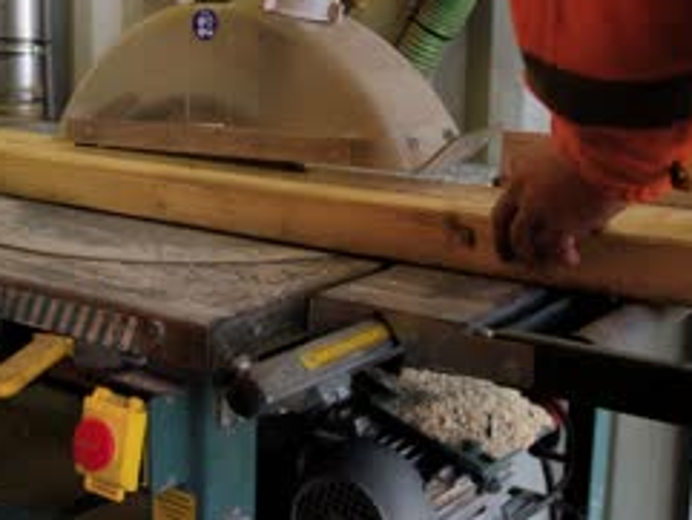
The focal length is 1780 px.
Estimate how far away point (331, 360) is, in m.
1.830
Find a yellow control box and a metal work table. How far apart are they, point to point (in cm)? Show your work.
Yellow control box: pixel (110, 443), depth ≈ 194.5 cm
Metal work table: pixel (73, 288), depth ≈ 200.6 cm
Offset in the image plane ≈ 17.2 cm
Depth offset = 200.6 − 194.5 = 6.1 cm
Straight-line distance = √(offset in the image plane² + depth offset²) = √(17.2² + 6.1²) = 18.2 cm
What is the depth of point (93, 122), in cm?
265.1
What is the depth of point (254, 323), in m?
1.935
